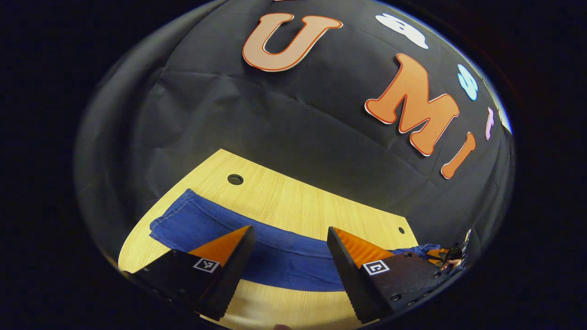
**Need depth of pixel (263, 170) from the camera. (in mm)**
About 639 millimetres.

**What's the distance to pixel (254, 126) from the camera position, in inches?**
About 20.7 inches.

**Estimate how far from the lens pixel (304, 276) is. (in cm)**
About 26.4 centimetres.

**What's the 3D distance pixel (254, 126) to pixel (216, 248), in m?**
About 0.506 metres.

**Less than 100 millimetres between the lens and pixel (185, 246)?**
No.

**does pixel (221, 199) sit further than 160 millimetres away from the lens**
Yes.

